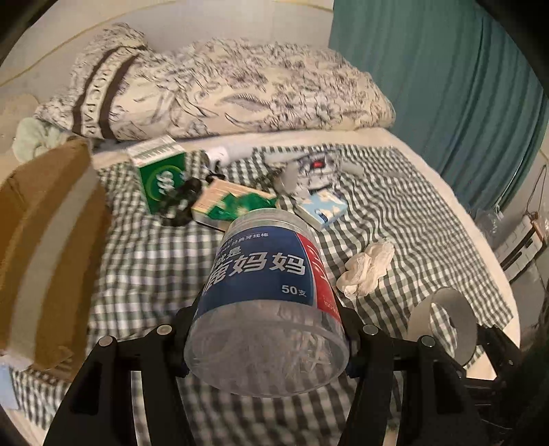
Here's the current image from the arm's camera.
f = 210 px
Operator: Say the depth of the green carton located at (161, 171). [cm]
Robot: I'd say 26.4 centimeters.
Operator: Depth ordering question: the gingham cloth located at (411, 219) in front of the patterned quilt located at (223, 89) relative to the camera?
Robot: Yes.
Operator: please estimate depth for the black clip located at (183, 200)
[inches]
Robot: It's roughly 11.2 inches from the lens.
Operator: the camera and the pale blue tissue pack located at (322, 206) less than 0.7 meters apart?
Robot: Yes.
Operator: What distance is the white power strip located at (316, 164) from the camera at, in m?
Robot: It's roughly 0.339 meters from the lens.
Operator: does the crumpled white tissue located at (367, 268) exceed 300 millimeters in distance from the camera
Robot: No.
